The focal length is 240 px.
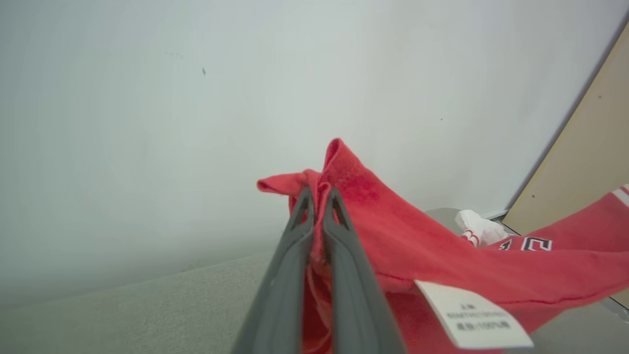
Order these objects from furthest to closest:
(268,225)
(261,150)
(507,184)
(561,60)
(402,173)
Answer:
(507,184) > (561,60) > (402,173) > (268,225) > (261,150)

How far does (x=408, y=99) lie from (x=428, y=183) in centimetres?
29.4

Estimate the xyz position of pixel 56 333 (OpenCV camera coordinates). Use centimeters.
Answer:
(-25.9, 16.3, 21.9)

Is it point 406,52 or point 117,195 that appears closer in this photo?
point 117,195

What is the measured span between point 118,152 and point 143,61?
13.2 cm

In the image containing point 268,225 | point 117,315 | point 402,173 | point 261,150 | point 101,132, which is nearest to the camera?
point 117,315

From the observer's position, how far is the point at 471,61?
1.841 feet

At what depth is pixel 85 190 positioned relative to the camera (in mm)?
330

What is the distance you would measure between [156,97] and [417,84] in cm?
49.5

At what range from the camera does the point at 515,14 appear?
55.4cm

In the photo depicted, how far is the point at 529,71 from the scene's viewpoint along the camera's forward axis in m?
0.678

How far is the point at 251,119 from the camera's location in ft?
1.301

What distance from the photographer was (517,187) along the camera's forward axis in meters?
1.004

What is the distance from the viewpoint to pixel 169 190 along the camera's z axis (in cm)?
38.6

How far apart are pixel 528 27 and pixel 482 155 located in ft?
1.210

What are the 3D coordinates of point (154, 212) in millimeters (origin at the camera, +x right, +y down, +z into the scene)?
(-263, 69, 391)

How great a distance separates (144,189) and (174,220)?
0.076m

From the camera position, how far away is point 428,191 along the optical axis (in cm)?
72.3

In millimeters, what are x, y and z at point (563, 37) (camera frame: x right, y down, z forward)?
(774, -414, 687)

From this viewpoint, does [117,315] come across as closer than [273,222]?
Yes

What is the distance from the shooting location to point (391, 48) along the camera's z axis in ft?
1.491

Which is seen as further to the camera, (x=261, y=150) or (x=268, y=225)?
(x=268, y=225)

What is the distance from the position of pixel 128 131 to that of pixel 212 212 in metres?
0.189
